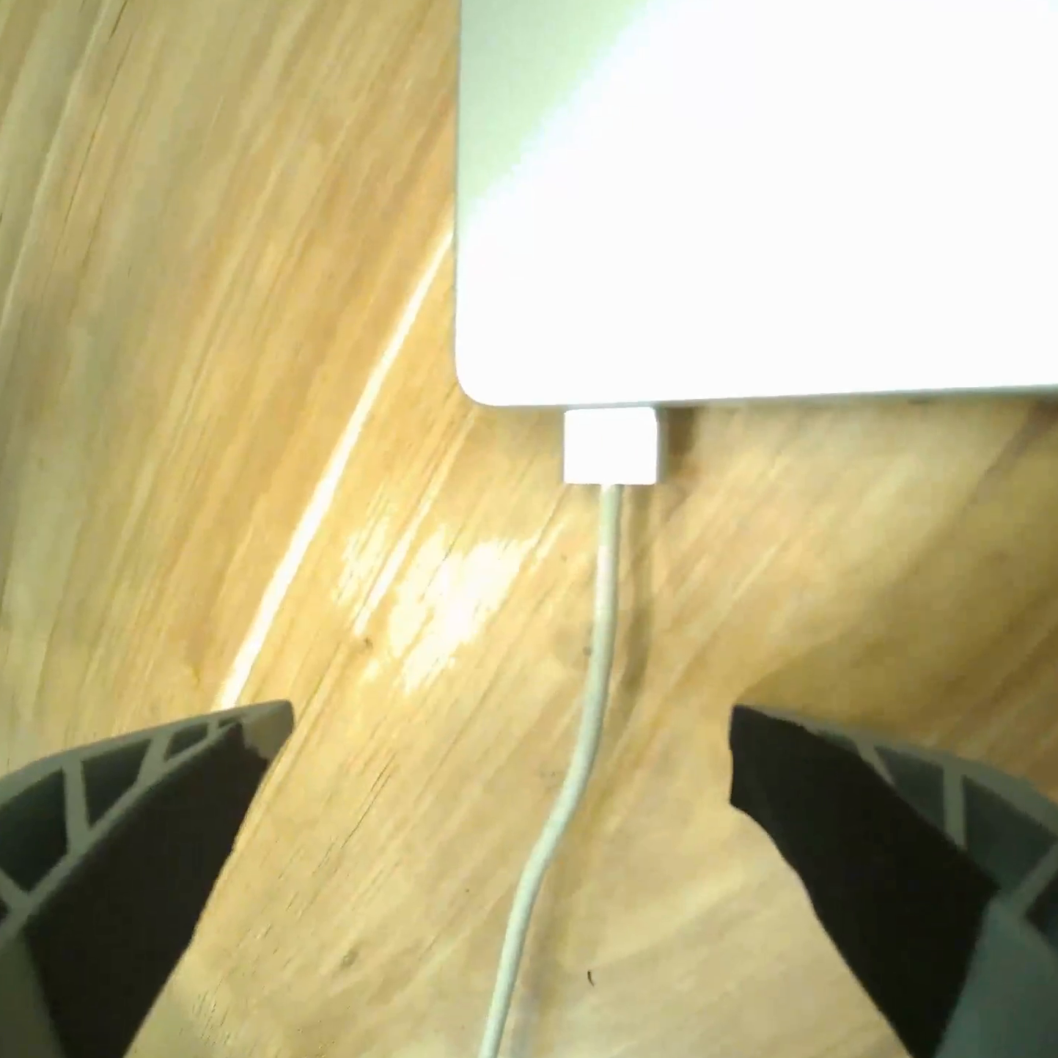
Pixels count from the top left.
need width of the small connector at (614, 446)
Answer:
1.6 centimetres
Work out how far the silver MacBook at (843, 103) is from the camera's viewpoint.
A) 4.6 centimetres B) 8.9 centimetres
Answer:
B)
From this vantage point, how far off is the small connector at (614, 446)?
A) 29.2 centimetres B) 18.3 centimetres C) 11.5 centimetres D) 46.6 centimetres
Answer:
C)
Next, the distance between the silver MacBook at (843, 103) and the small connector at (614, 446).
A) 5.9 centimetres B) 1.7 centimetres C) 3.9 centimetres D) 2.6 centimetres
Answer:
A)
